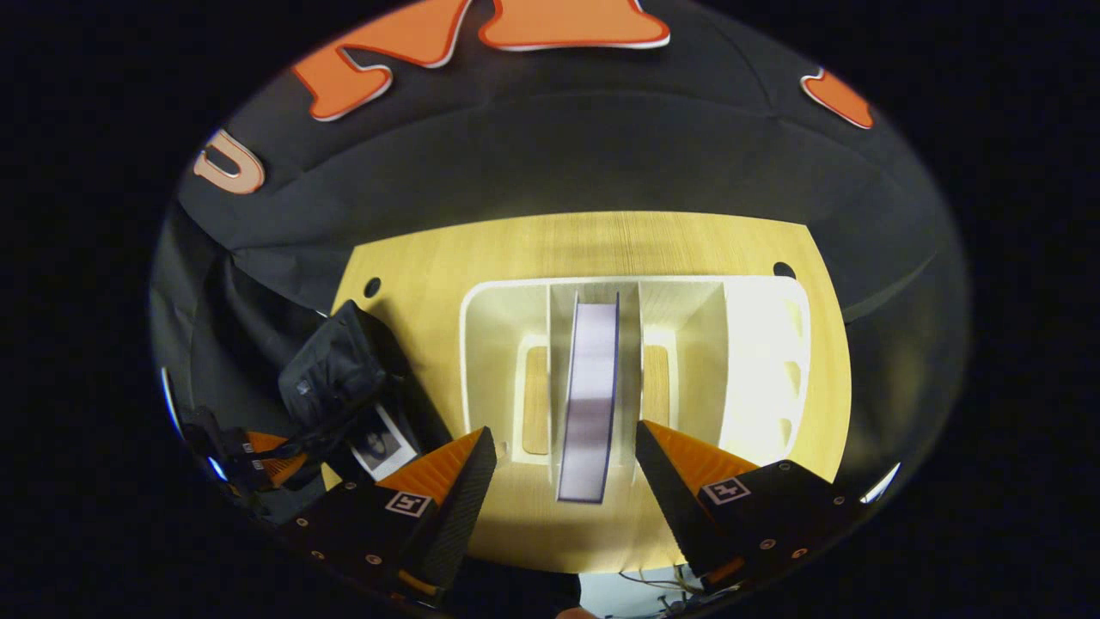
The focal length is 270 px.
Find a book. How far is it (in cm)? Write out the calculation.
Location: (589, 396)
Opposite edges: (567, 395), (616, 400)
Size in the image = √((616 - 567)² + (400 - 395)²) = 49 px
Physical size ≈ 3.1 cm
Depth = focal length × physical size / size in the image = 270 × 3.1 / 49 = 17.1 cm
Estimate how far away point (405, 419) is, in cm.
36.2
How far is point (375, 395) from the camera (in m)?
0.34
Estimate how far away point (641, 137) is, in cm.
25.0
